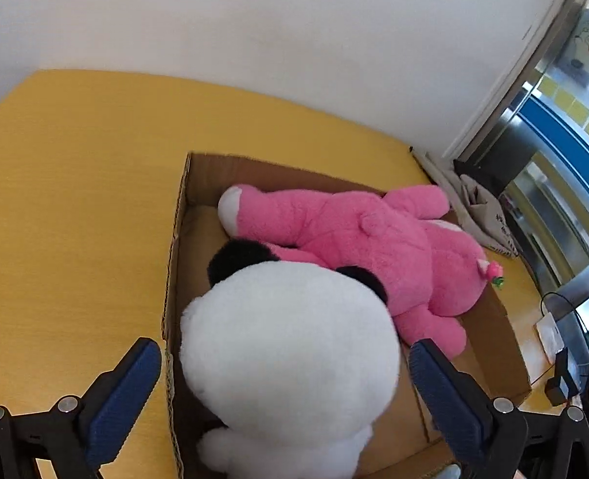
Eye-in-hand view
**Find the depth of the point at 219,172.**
32.1 centimetres

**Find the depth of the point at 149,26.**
48.4 centimetres

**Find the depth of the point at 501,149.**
87.7 centimetres

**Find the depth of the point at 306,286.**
18.1 centimetres

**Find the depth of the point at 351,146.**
68.4 centimetres

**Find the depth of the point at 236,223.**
30.3 centimetres

